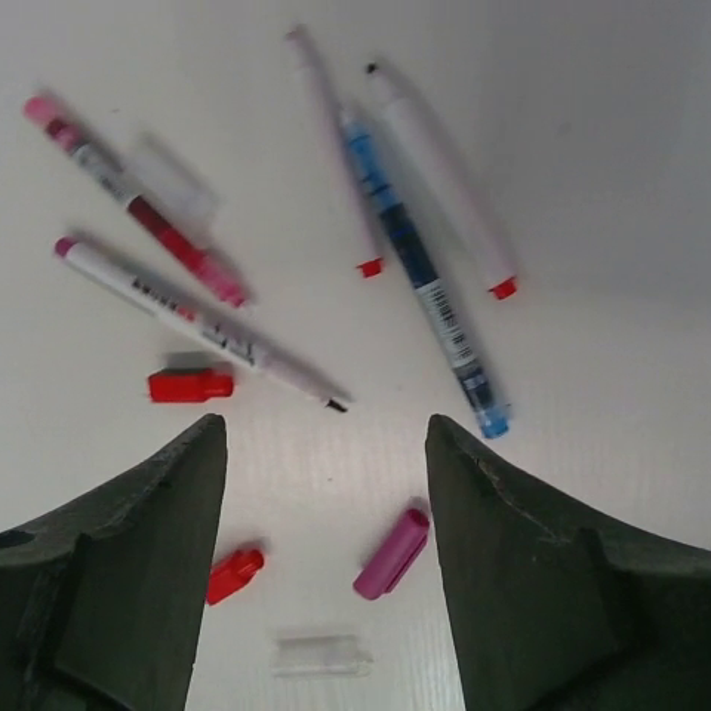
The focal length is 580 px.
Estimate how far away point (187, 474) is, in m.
0.109
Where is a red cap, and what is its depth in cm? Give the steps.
Location: (171, 385)
Edges: (148, 385), (233, 385)
Apparent span = 233 - 148 = 85 px
Physical span ≈ 3.5 cm
Distance from the camera = focal length · physical span / apparent span = 580 · 3.5 / 85 = 23.9 cm
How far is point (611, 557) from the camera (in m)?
0.063
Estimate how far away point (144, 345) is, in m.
0.242
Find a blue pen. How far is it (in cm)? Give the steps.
Location: (402, 230)
Edges: (342, 111), (500, 435)
Apparent span = √((500 - 342)² + (435 - 111)²) = 360 px
Physical span ≈ 12.1 cm
Distance from the camera = focal length · physical span / apparent span = 580 · 12.1 / 360 = 19.5 cm
